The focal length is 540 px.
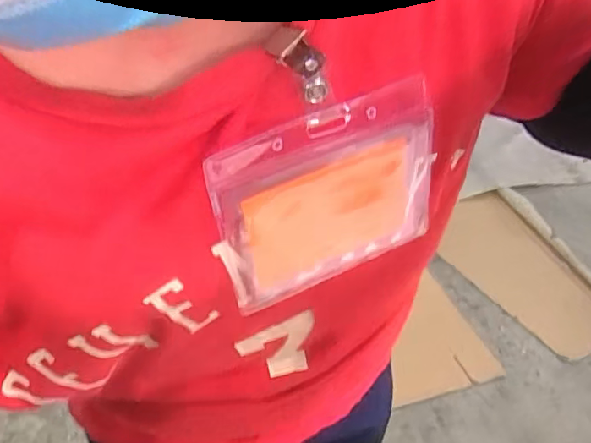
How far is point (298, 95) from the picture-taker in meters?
0.204

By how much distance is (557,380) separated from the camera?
167.1 centimetres

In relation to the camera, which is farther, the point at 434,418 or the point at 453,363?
the point at 453,363

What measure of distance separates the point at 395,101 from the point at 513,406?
5.242 feet

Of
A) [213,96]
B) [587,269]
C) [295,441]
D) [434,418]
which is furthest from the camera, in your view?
[587,269]

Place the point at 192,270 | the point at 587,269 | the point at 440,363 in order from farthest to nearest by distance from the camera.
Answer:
1. the point at 587,269
2. the point at 440,363
3. the point at 192,270

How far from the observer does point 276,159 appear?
20.9 centimetres

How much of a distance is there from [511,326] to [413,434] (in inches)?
22.71

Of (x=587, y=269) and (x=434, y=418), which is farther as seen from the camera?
(x=587, y=269)

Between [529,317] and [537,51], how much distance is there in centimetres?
201.9

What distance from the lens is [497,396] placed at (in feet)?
5.260

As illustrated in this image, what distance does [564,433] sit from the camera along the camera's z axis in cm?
150.3

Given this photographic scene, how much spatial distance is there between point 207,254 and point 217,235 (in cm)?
1.1

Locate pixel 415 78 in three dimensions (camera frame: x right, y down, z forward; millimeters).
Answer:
(50, -60, 226)

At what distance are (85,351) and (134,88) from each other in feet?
0.373

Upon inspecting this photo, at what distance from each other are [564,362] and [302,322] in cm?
174.5

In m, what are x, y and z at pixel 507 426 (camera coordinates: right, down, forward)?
(0.593, 0.574, 1.517)

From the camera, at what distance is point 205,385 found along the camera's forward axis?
33.0 centimetres

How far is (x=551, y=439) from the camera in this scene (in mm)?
1490

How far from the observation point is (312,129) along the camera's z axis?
212 millimetres

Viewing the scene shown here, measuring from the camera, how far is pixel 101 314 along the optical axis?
0.219 m

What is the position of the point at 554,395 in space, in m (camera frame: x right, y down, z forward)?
(0.771, 0.518, 1.619)
